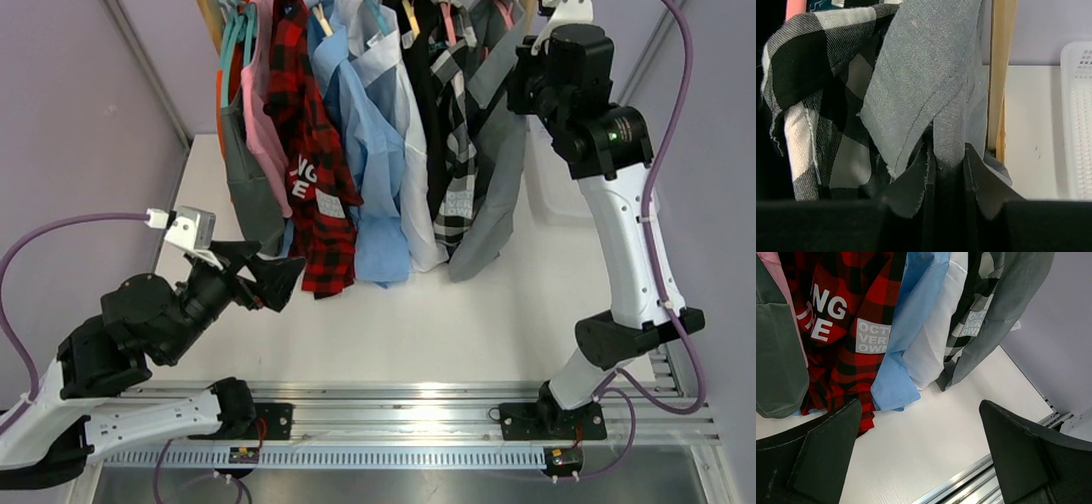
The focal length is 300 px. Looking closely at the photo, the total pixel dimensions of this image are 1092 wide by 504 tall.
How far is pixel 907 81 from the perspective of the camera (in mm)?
137

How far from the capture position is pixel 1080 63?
58.8 centimetres

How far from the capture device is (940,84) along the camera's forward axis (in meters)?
0.126

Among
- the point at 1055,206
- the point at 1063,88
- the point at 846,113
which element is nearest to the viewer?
the point at 1055,206

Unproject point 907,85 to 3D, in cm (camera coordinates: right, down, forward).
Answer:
(-0.8, -1.9, 13.8)

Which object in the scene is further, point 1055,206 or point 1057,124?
point 1057,124

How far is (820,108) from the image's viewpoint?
17.8cm

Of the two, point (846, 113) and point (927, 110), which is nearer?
point (927, 110)

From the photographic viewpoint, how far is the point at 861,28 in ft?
0.588

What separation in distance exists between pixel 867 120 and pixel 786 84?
0.047 m

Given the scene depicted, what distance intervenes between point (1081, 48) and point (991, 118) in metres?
0.312

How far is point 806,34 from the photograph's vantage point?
156 mm

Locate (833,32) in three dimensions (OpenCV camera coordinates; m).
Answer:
(-0.049, -0.051, 0.164)

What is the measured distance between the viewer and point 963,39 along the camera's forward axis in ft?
0.405

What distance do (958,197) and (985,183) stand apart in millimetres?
27

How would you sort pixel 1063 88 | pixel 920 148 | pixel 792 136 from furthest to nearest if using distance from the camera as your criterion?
1. pixel 1063 88
2. pixel 792 136
3. pixel 920 148

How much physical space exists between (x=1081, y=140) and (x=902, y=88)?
55.4cm

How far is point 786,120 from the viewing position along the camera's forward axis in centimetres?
16.5

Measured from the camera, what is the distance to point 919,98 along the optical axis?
5.23 inches

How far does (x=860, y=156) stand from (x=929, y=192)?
0.502 feet

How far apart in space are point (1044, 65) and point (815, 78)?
61.6cm

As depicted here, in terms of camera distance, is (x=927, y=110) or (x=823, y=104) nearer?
(x=927, y=110)

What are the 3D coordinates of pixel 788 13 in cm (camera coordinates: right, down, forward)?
(-7.6, -6.3, 16.9)
